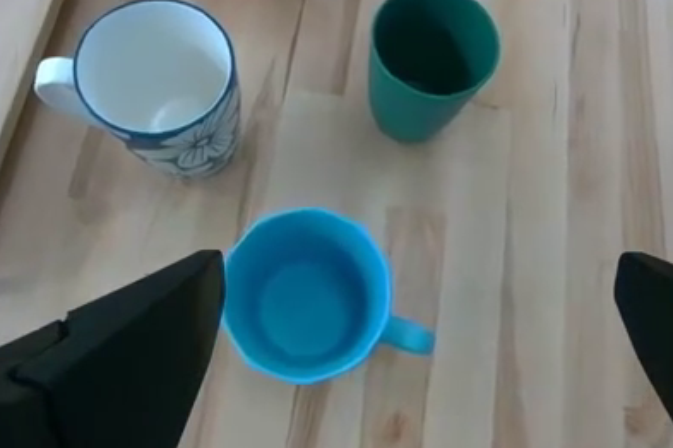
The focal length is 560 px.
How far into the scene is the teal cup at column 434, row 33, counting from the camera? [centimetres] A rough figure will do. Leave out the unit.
37
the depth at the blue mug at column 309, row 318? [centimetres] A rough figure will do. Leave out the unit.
36
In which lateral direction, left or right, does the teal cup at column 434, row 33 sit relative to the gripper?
right
